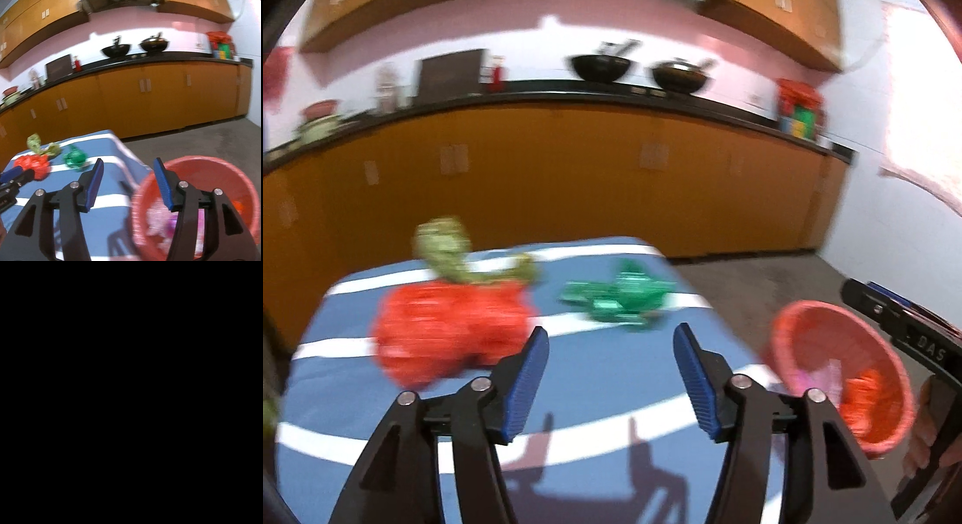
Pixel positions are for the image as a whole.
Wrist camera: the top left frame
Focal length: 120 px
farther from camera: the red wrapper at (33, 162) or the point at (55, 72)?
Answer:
point at (55, 72)
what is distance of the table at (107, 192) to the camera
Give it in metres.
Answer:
0.229
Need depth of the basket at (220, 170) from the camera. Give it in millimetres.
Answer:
242
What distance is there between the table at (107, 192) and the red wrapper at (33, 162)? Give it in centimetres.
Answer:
23.1
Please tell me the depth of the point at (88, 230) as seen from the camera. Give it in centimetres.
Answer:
15.6
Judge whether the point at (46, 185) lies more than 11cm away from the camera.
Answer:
Yes
